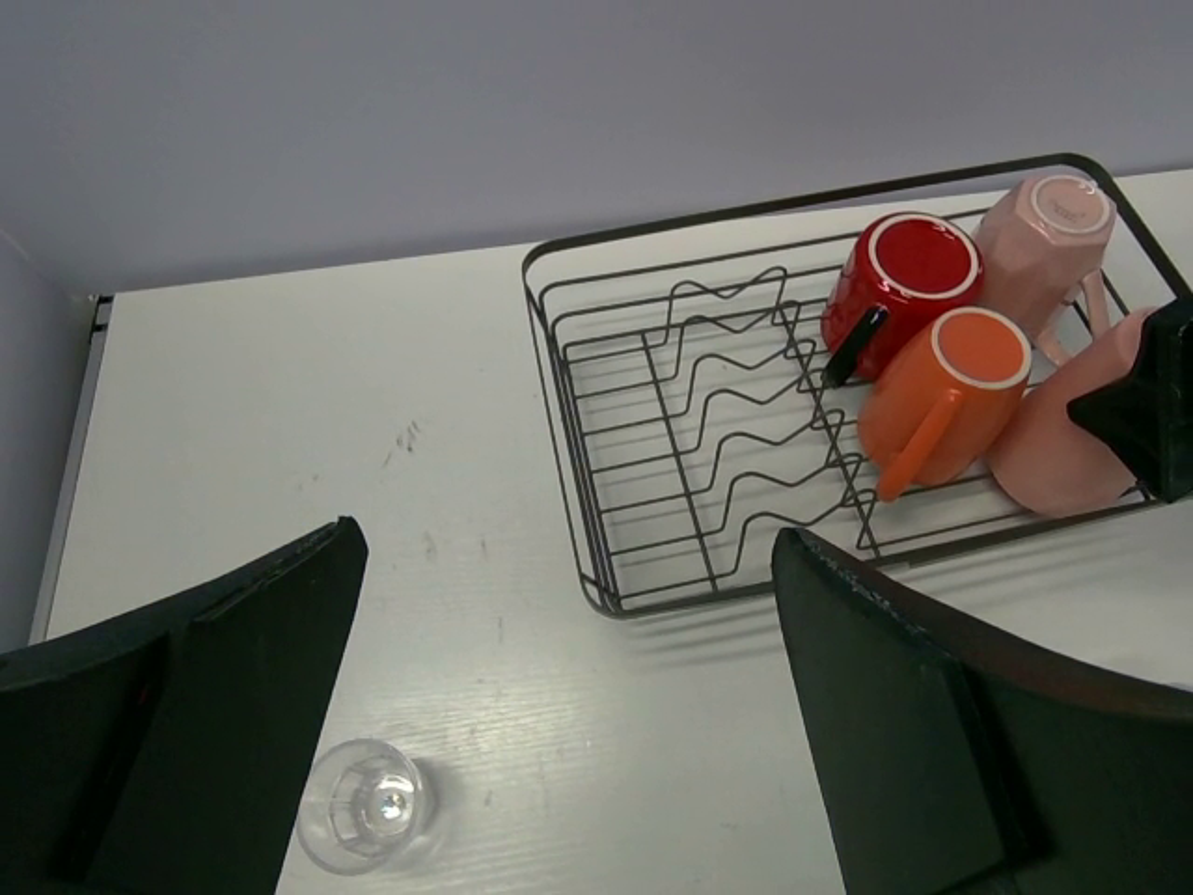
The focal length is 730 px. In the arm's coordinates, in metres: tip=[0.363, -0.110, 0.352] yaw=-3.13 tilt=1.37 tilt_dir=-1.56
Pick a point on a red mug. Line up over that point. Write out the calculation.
Red mug: at (914, 269)
Going straight down, the gripper lands at: (589, 738)
Error right in the image ≈ 0.205 m
Error up in the image ≈ 0.269 m
Image right, in the arm's axes = (cos(yaw), sin(yaw)) = (cos(-3.13), sin(-3.13)) = (-1.000, -0.012)
Image up, in the arm's axes = (-sin(yaw), cos(yaw)) = (0.012, -1.000)
Move = error right * image right + error up * image up = 0.205 * (-1.000, -0.012) + 0.269 * (0.012, -1.000) = (-0.202, -0.271) m
Goal = tip + move = (0.363, -0.110) + (-0.202, -0.271) = (0.161, -0.381) m
Length of the move = sqrt((-0.202)^2 + (-0.271)^2) = 0.338 m
Lined up before moving (within 0.02 m)? 0.338 >= 0.02, so no
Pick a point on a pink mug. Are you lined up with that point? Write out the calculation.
Pink mug: at (1046, 461)
Going straight down, the gripper lands at: (589, 738)
Error right in the image ≈ 0.280 m
Error up in the image ≈ 0.152 m
Image right, in the arm's axes = (cos(yaw), sin(yaw)) = (cos(-3.13), sin(-3.13)) = (-1.000, -0.012)
Image up, in the arm's axes = (-sin(yaw), cos(yaw)) = (0.012, -1.000)
Move = error right * image right + error up * image up = 0.280 * (-1.000, -0.012) + 0.152 * (0.012, -1.000) = (-0.278, -0.155) m
Goal = tip + move = (0.363, -0.110) + (-0.278, -0.155) = (0.085, -0.265) m
Length of the move = sqrt((-0.278)^2 + (-0.155)^2) = 0.318 m
Lined up (within 0.02 m)? 0.318 >= 0.02, so no
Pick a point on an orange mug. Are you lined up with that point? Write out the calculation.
Orange mug: at (946, 396)
Going straight down, the gripper lands at: (589, 738)
Error right in the image ≈ 0.202 m
Error up in the image ≈ 0.170 m
Image right, in the arm's axes = (cos(yaw), sin(yaw)) = (cos(-3.13), sin(-3.13)) = (-1.000, -0.012)
Image up, in the arm's axes = (-sin(yaw), cos(yaw)) = (0.012, -1.000)
Move = error right * image right + error up * image up = 0.202 * (-1.000, -0.012) + 0.170 * (0.012, -1.000) = (-0.200, -0.172) m
Goal = tip + move = (0.363, -0.110) + (-0.200, -0.172) = (0.163, -0.282) m
Length of the move = sqrt((-0.200)^2 + (-0.172)^2) = 0.264 m
Lined up (within 0.02 m)? 0.264 >= 0.02, so no
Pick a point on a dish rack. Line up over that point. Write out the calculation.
Dish rack: at (701, 437)
Going straight down, the gripper lands at: (589, 738)
Error right in the image ≈ 0.078 m
Error up in the image ≈ 0.205 m
Image right, in the arm's axes = (cos(yaw), sin(yaw)) = (cos(-3.13), sin(-3.13)) = (-1.000, -0.012)
Image up, in the arm's axes = (-sin(yaw), cos(yaw)) = (0.012, -1.000)
Move = error right * image right + error up * image up = 0.078 * (-1.000, -0.012) + 0.205 * (0.012, -1.000) = (-0.076, -0.206) m
Goal = tip + move = (0.363, -0.110) + (-0.076, -0.206) = (0.287, -0.316) m
Length of the move = sqrt((-0.076)^2 + (-0.206)^2) = 0.220 m
Lined up before moving (within 0.02 m)? 0.220 >= 0.02, so no
